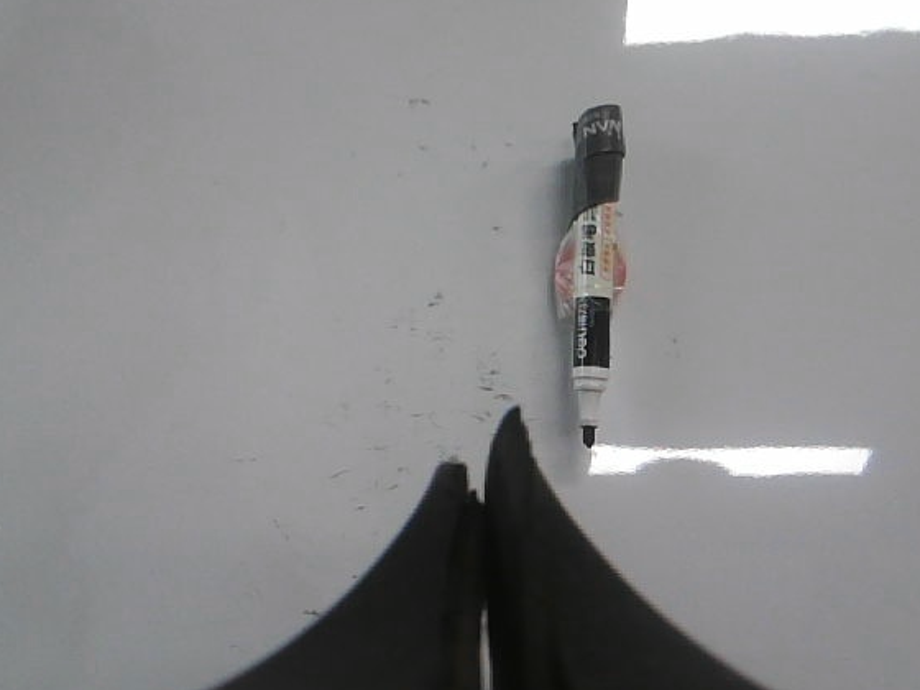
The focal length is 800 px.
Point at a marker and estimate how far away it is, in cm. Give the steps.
Location: (597, 132)
Endpoints: (589, 447), (599, 106)
Size in the image = √((599 − 589)² + (447 − 106)²) = 341 px
True size ≈ 13.7 cm
Depth = focal length × true size ÷ size in the image = 800 × 13.7 ÷ 341 = 32.1 cm
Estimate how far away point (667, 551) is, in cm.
31.8
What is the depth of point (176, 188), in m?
0.357
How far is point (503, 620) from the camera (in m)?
0.104
